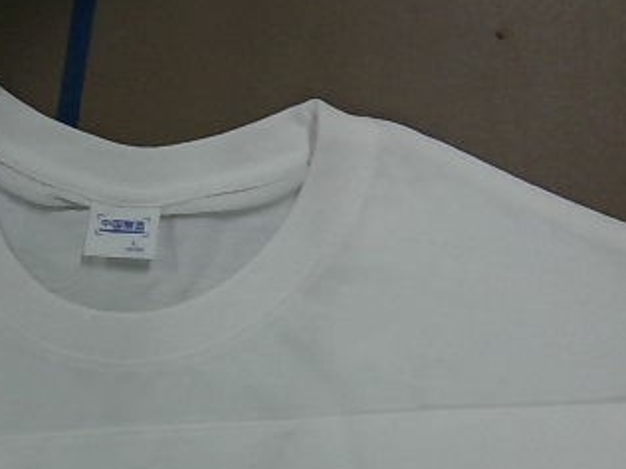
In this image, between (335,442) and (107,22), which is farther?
(107,22)

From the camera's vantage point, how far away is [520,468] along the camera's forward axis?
37.7 centimetres

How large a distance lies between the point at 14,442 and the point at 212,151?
15.0cm

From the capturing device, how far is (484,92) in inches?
16.08

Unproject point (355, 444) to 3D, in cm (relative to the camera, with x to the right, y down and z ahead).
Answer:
(1.7, 8.6, 37.7)

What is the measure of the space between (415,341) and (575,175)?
0.099 m

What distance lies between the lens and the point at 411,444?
0.377 m

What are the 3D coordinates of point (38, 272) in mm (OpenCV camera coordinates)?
(-118, 16, 385)

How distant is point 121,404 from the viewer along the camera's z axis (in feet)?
1.233

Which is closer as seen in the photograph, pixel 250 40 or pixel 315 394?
pixel 315 394

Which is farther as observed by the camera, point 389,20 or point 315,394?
point 389,20

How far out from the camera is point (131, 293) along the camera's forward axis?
38.6cm

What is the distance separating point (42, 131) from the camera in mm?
396

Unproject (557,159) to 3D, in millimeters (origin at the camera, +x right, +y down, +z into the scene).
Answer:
(103, -32, 403)

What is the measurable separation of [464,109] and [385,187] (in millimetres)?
49

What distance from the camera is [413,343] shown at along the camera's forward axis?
1.266ft

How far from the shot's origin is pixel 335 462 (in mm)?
375

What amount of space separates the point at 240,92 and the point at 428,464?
0.178 meters

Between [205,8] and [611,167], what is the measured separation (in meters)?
0.189

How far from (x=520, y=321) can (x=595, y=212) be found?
5.7 centimetres

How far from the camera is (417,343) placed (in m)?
0.386
